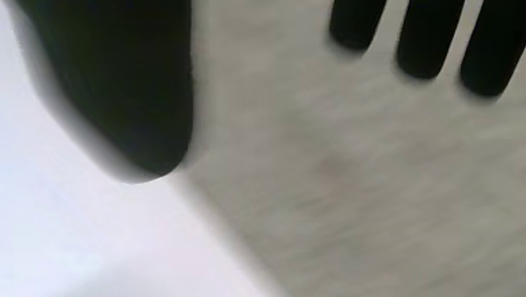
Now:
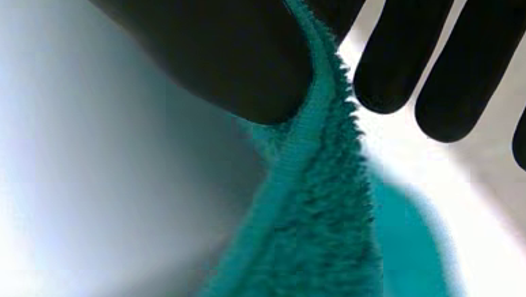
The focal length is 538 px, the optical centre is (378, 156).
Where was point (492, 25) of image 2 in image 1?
moved
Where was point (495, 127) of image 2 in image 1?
[209, 132]
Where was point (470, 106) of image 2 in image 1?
moved
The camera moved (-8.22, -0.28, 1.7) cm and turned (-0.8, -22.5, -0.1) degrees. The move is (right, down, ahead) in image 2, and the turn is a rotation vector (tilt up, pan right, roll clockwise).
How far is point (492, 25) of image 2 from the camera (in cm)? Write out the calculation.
Match in image 1: it moved, so can't triangulate
Depth ≈ 13.1 cm
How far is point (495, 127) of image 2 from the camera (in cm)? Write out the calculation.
Match in image 1: (209, 132)
Lens distortion: small
Without the rotation = (209, 132) rotated by (0.8, 22.5, 0.1) degrees = (426, 125)
Disparity in x = 426 − 495 = -69 px
Pixels from centre = 426 − 378 = 48 px
Depth = (focal length × move right − pixels from centre × move ahead) ÷ disparity = (538 × (-8.22) − 48 × 1.7) ÷ (-69) = (-4422.36 − 81.6) ÷ (-69) = -4503.96 ÷ (-69) = 65.3 cm
